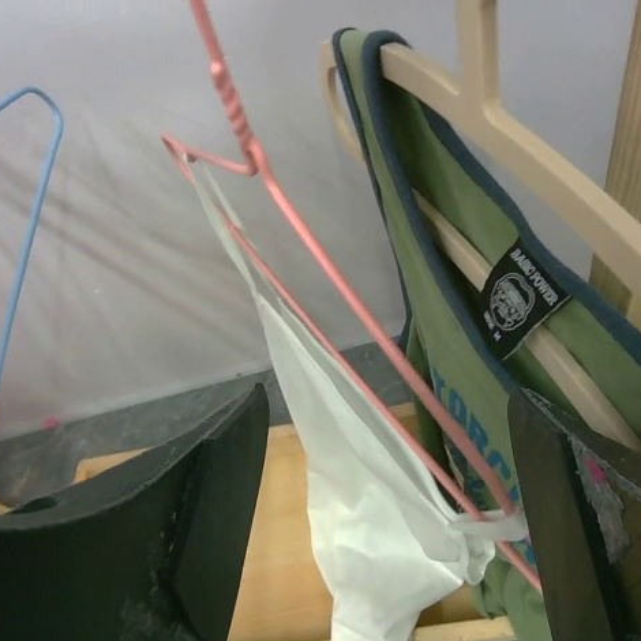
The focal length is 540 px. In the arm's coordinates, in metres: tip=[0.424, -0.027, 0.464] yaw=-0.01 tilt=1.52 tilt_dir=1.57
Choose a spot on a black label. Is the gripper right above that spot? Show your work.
Black label: at (517, 296)
Where the gripper would land: (473, 628)
Gap right in the picture ≈ 0.048 m
Gap up in the picture ≈ 0.084 m
Picture right, in the arm's axes = (cos(yaw), sin(yaw)) = (cos(-0.01), sin(-0.01)) = (1.000, -0.010)
Picture up, in the arm's axes = (-sin(yaw), cos(yaw)) = (0.010, 1.000)
Move = gap right × picture right + gap up × picture up = 0.048 × (1.000, -0.010) + 0.084 × (0.010, 1.000) = (0.049, 0.084) m
Goal = tip + move = (0.424, -0.027) + (0.049, 0.084) = (0.473, 0.057) m
Distance to move = √(0.049² + 0.084²) = 0.097 m
Lined up (within 0.02 m)? 0.097 ≥ 0.02, so no
